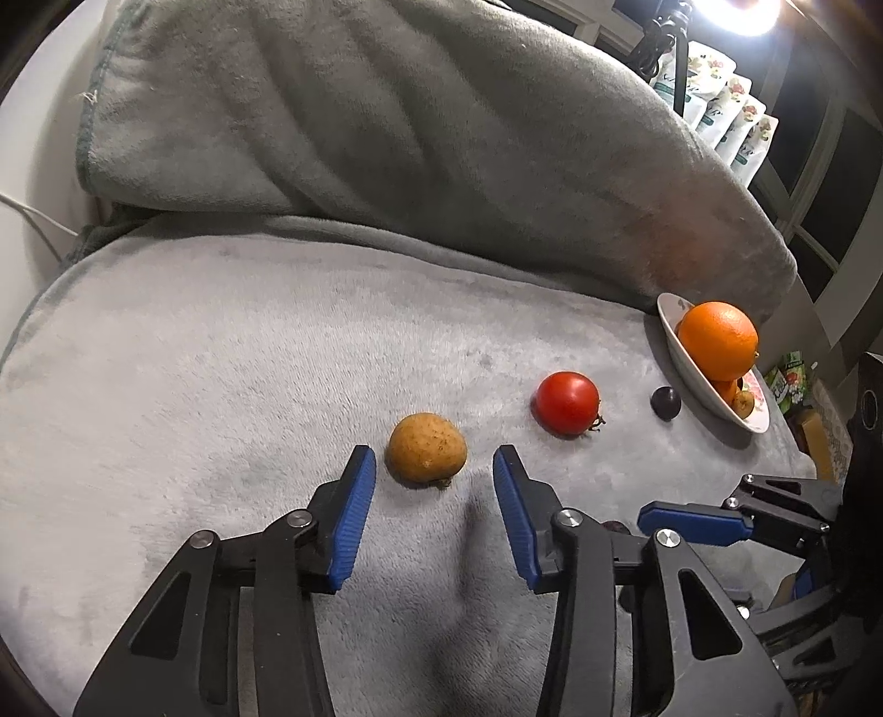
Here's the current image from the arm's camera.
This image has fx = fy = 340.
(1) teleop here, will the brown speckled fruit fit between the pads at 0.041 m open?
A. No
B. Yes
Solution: B
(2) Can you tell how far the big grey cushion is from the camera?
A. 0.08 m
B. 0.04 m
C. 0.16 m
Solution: C
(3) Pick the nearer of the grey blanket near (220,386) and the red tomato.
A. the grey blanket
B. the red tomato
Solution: A
